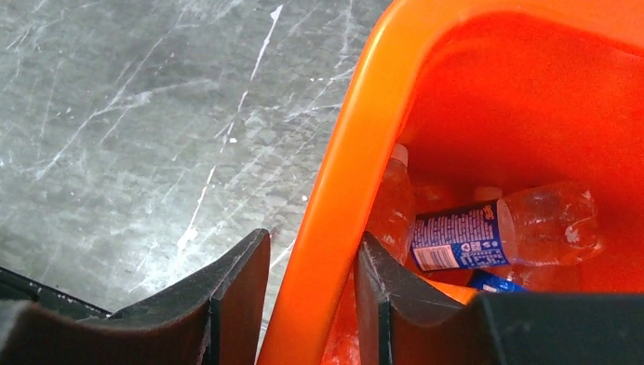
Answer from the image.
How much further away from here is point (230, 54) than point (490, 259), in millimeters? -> 180
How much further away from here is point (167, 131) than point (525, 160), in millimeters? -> 222
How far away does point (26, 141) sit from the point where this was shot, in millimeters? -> 497
